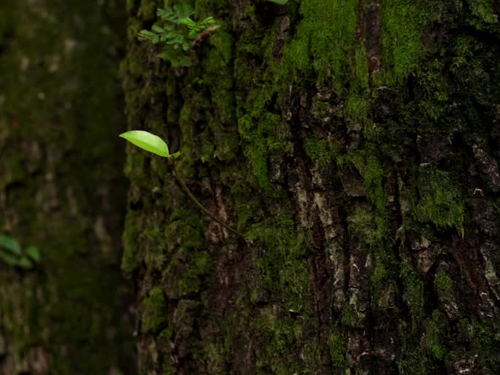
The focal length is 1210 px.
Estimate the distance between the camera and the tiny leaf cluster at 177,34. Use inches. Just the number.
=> 31.1
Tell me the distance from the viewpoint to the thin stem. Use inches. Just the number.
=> 31.5
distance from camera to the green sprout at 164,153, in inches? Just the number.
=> 28.9
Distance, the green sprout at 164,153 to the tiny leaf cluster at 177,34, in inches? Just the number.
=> 3.8
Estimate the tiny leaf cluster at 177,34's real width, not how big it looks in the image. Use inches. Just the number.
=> 2.0
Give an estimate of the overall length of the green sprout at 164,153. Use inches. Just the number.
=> 3.6
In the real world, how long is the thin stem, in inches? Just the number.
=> 2.8
